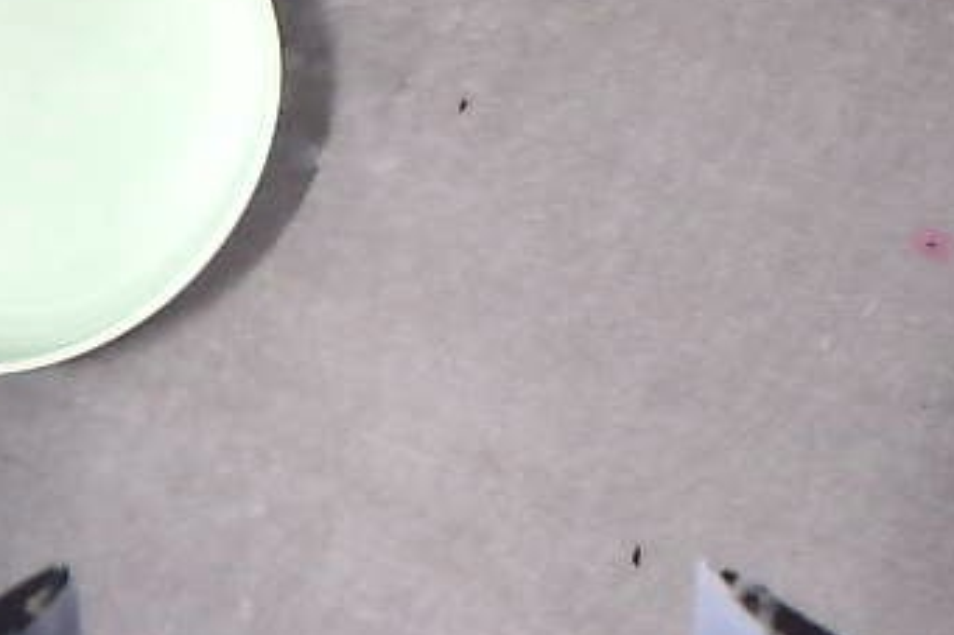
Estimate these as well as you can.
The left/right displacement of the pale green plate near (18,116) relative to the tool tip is 0.146 metres left.
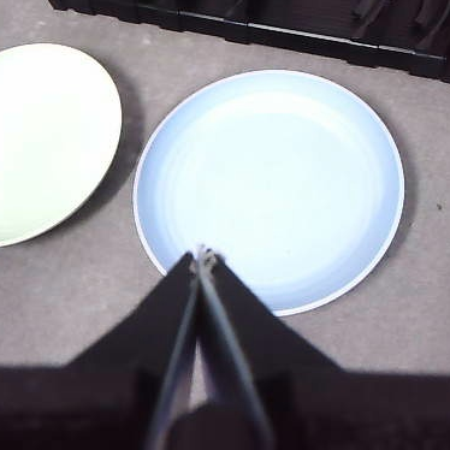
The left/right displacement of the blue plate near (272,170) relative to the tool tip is 0.054 metres right.
